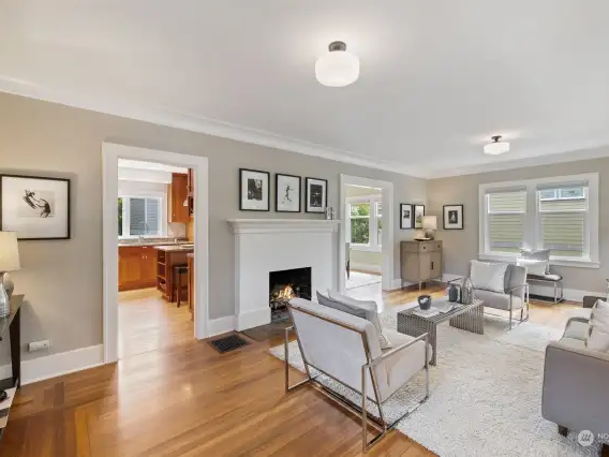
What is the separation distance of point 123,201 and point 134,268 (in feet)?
5.39

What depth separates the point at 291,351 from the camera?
3350 millimetres

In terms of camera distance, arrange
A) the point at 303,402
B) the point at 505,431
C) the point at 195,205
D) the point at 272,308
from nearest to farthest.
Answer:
1. the point at 505,431
2. the point at 303,402
3. the point at 195,205
4. the point at 272,308

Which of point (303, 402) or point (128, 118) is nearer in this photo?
point (303, 402)

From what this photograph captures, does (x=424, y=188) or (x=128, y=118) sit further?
(x=424, y=188)

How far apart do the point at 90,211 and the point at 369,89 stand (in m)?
2.82

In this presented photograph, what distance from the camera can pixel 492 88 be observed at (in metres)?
2.75

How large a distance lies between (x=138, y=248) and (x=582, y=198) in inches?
321

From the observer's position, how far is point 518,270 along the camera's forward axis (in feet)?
14.0

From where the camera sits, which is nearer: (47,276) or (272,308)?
(47,276)

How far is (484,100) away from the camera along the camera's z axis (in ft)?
9.91

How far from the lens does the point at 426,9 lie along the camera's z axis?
68.5 inches

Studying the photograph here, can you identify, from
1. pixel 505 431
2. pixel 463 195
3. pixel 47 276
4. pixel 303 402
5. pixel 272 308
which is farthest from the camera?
pixel 463 195

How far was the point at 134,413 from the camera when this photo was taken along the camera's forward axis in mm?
2310

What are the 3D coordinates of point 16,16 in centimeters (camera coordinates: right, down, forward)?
(-165, -122, 188)

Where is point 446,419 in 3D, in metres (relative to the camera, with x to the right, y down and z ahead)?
(0.97, 1.30, 2.11)

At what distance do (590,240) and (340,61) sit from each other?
553cm

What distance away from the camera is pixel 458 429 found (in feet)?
6.60

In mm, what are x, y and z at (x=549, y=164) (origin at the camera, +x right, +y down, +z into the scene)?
(4312, -1122, 5423)

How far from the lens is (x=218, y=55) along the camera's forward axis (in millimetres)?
2261

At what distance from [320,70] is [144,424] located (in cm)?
265

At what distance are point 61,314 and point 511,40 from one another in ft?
13.6

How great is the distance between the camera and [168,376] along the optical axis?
113 inches
